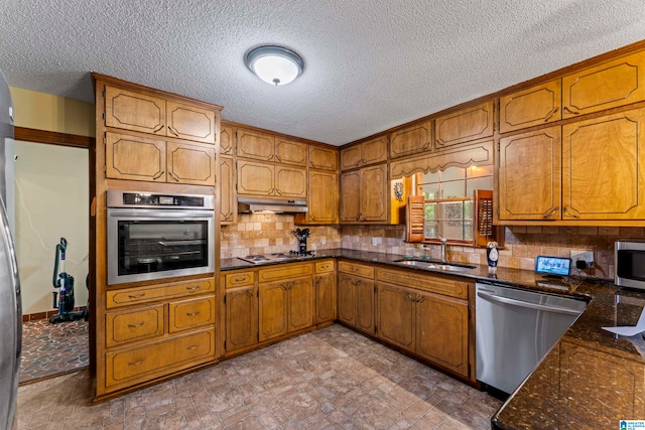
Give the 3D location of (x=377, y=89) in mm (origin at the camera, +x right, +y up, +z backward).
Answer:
(469, 1076, -2412)

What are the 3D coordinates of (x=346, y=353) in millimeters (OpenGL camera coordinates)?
(247, -1451, -2947)

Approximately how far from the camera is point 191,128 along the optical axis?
2.62 meters

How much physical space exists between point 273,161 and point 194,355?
226 cm

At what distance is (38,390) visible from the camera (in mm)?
2332

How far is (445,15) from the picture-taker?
155 cm

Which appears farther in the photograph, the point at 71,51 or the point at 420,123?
the point at 420,123

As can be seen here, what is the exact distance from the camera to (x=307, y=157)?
12.8 feet

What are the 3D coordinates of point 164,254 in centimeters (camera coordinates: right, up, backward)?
(-137, -34, -246)

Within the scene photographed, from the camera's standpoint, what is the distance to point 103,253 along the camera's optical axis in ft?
7.26

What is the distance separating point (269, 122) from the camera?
10.6 feet

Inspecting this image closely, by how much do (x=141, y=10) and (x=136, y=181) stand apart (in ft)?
4.33

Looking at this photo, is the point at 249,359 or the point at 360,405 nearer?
the point at 360,405

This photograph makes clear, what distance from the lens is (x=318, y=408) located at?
6.98 feet

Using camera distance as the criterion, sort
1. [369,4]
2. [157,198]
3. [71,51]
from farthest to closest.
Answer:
1. [157,198]
2. [71,51]
3. [369,4]

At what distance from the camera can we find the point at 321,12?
153cm

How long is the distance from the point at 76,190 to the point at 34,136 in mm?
2408

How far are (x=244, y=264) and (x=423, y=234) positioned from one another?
217 cm

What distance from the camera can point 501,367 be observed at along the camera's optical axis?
2.18 m

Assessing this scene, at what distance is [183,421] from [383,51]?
2.89 m

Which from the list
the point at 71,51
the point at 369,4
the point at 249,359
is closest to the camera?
the point at 369,4

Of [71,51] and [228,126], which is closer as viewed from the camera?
[71,51]

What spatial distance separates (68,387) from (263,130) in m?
3.07
